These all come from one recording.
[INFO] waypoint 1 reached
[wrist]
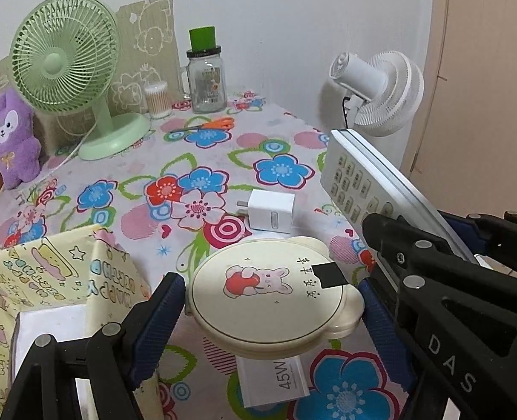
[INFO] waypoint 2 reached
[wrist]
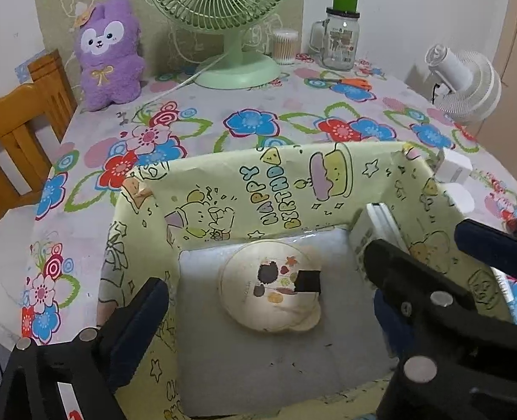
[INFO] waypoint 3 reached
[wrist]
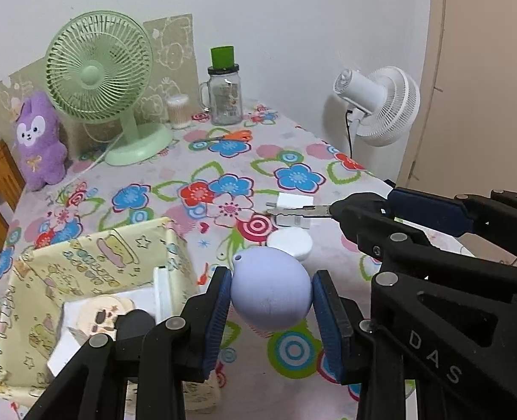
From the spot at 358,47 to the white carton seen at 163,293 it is 97 cm.
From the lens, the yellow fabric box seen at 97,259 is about 22 cm away.
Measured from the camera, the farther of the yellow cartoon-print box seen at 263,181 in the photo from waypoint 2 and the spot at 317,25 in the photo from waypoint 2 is the spot at 317,25 in the photo from waypoint 2.
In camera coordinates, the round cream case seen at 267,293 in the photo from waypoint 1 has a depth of 11 cm.
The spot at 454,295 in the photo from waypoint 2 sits 6 cm from the camera.
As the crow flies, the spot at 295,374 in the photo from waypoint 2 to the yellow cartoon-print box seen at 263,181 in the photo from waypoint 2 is 13 cm.
